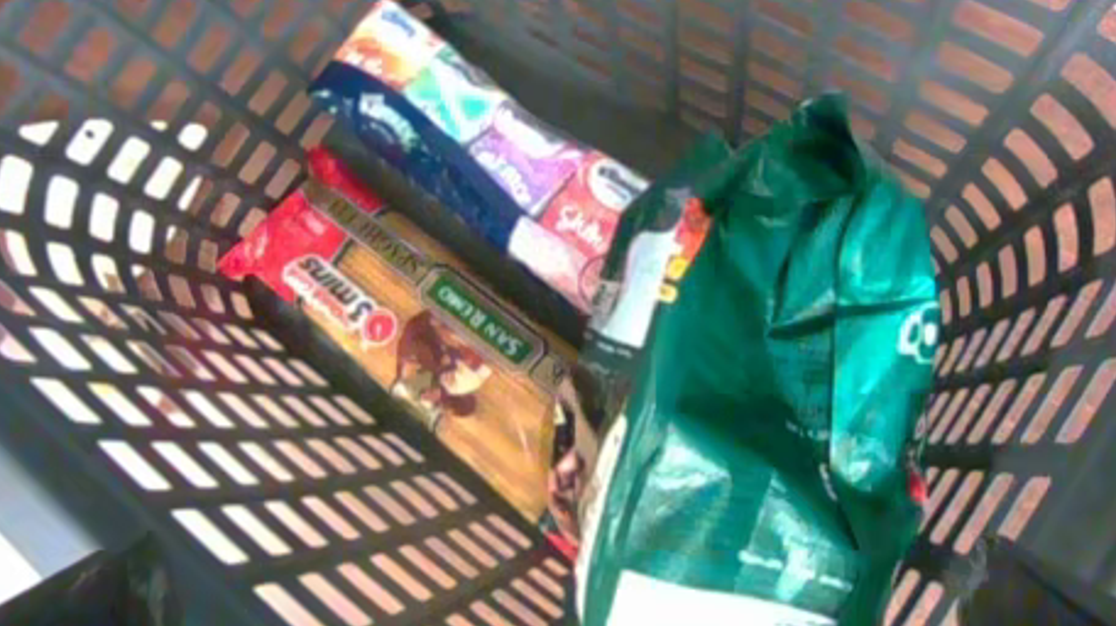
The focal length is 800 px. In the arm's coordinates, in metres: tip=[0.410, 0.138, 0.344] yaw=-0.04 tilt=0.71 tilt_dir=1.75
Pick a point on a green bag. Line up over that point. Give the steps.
Green bag: pixel (750, 514)
Spot straight below the gripper: (653, 534)
Offset right in the image: about 0.024 m
Offset up in the image: about 0.005 m
Image right, in the arm's axes = (cos(yaw), sin(yaw)) = (cos(-0.04), sin(-0.04)) = (0.999, -0.040)
Image up, in the arm's axes = (-sin(yaw), cos(yaw)) = (0.040, 0.999)
Move = offset right * image right + offset up * image up = 0.024 * (0.999, -0.040) + 0.005 * (0.040, 0.999) = (0.024, 0.004) m
Goal = tip + move = (0.410, 0.138) + (0.024, 0.004) = (0.434, 0.142) m
Distance to move = sqrt(0.024^2 + 0.004^2) = 0.024 m
Lined up already (within 0.02 m)? 0.024 >= 0.02, so no
